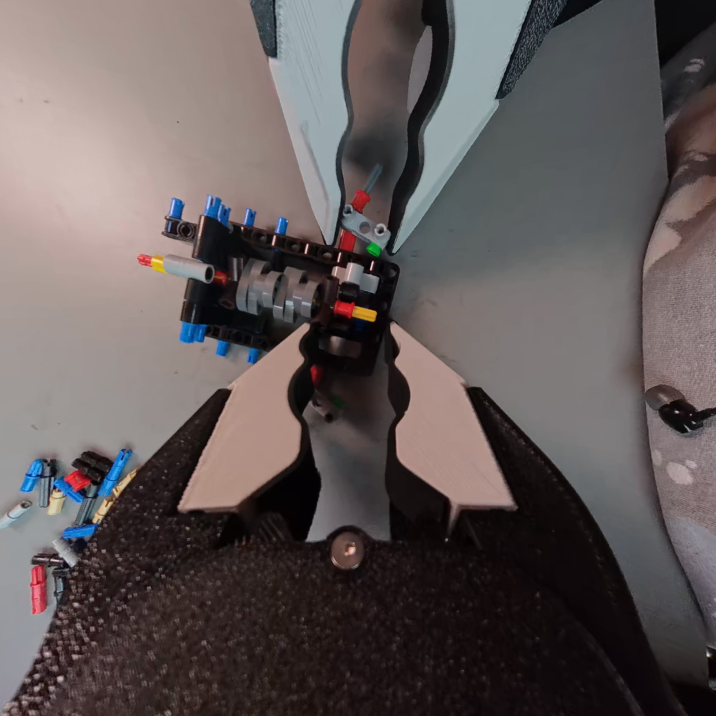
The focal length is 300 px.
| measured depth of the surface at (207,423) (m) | 0.08 |
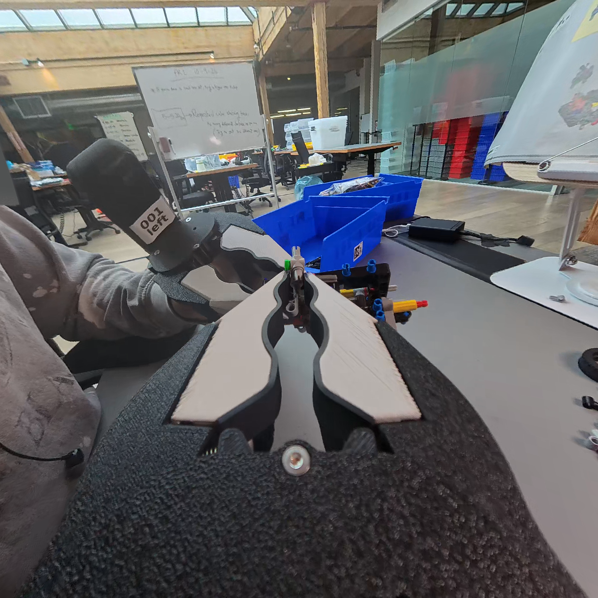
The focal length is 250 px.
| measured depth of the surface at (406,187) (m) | 0.68 |
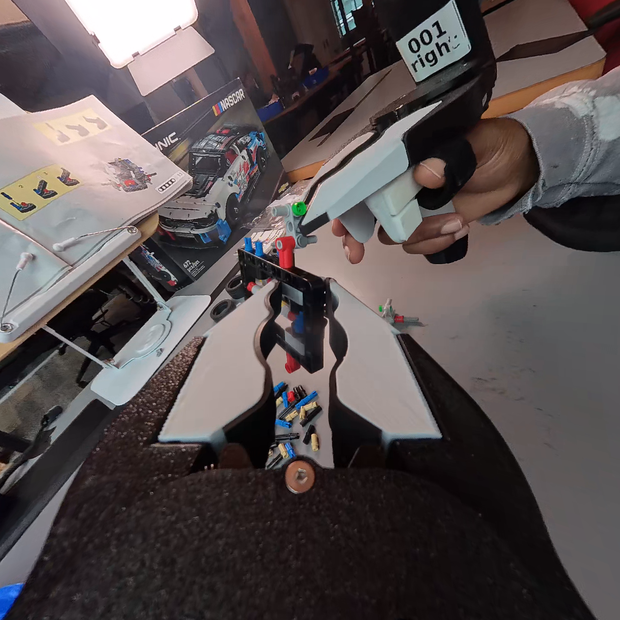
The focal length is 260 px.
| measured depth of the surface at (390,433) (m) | 0.06 |
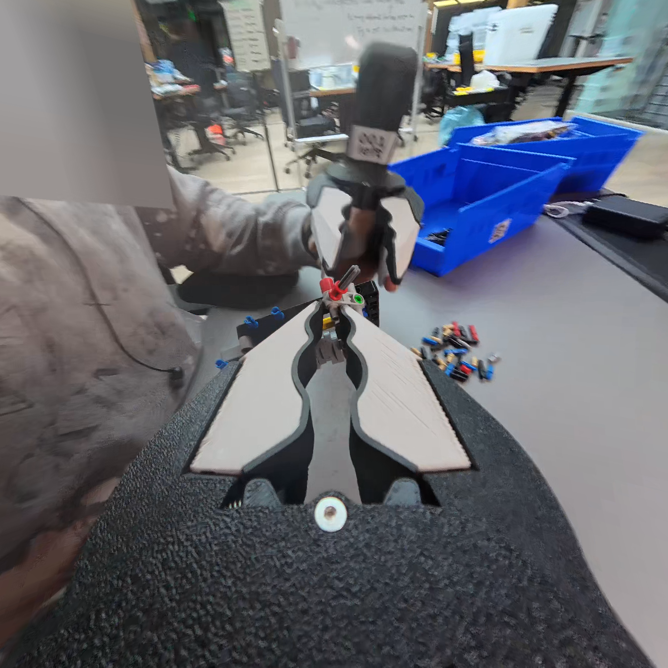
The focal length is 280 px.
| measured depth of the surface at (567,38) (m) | 4.79 |
